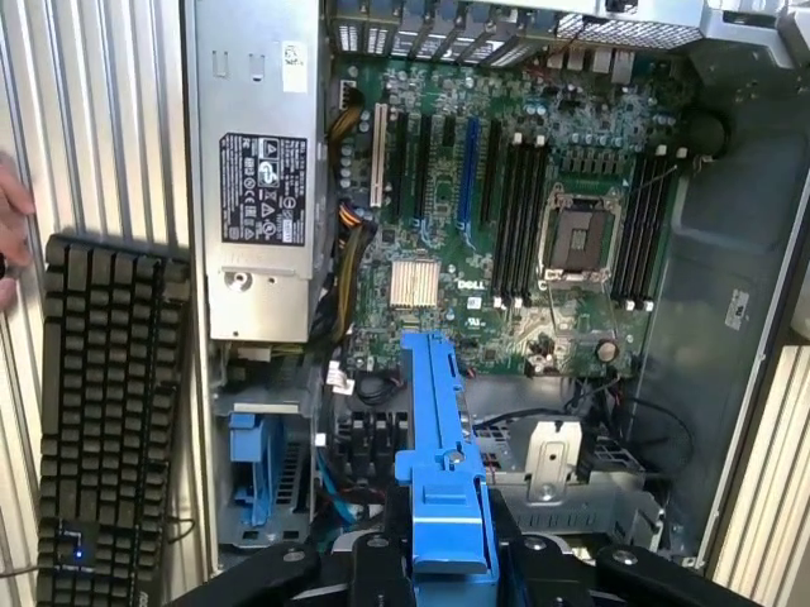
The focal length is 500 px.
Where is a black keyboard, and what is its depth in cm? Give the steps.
Pixel: (108, 417)
Opposite edges: (42, 420), (173, 423)
Apparent size = √((173 - 42)² + (423 - 420)²) = 131 px
Real size ≈ 12.5 cm
Distance = focal length · real size / apparent size = 500 · 12.5 / 131 = 47.7 cm
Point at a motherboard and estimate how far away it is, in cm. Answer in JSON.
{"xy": [506, 214], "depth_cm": 47.1}
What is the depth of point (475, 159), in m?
0.45
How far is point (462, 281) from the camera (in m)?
0.49
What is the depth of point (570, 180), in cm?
47.0
